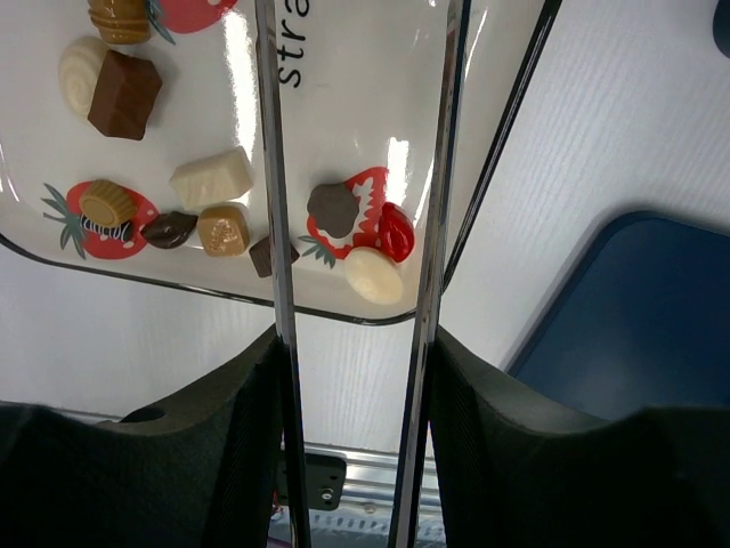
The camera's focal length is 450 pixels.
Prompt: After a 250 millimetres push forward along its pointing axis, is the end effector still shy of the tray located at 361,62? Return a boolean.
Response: False

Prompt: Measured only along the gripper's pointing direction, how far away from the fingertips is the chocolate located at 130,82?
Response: 10.6 centimetres.

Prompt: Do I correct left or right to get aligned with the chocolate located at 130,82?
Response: Left.

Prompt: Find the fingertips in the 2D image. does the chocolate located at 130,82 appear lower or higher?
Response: Higher.

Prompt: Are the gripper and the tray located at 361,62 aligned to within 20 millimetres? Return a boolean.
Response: False

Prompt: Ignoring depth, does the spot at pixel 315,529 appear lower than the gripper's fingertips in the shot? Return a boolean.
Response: True.

